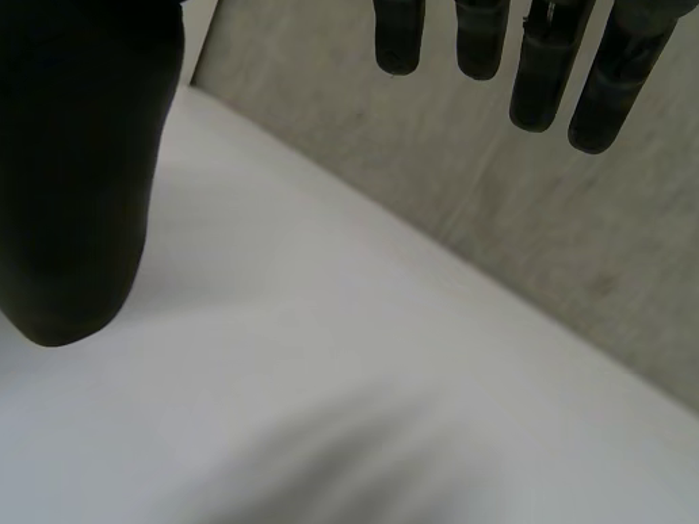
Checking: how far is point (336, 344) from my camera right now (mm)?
416 millimeters
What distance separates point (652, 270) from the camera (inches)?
23.2 inches
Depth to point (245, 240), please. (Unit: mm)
494 millimeters
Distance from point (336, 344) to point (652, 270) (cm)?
39.9 centimeters
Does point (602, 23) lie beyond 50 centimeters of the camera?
yep
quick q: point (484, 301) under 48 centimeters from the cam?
nope
